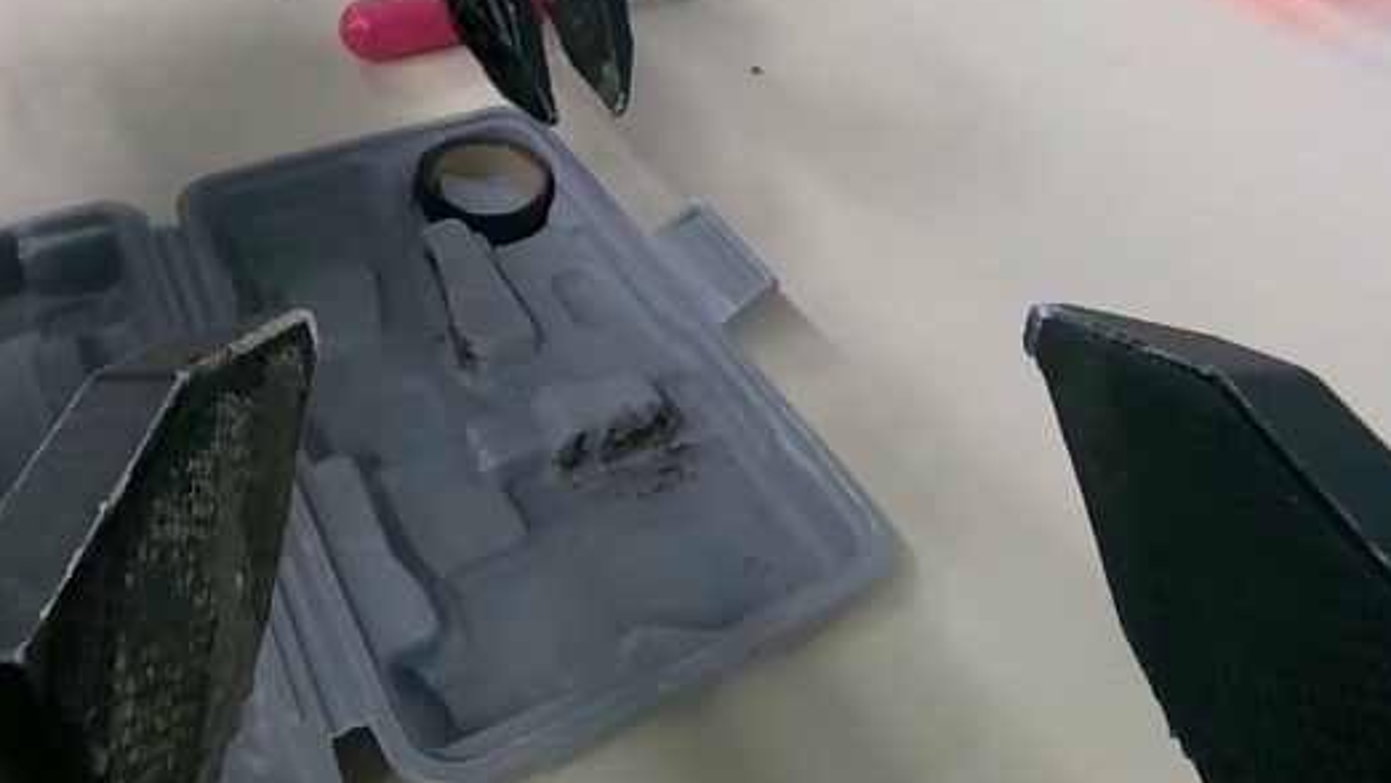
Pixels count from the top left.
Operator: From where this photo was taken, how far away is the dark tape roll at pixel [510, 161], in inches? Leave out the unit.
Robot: 13.3
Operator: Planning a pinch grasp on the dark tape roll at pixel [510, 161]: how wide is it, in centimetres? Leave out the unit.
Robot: 4.4
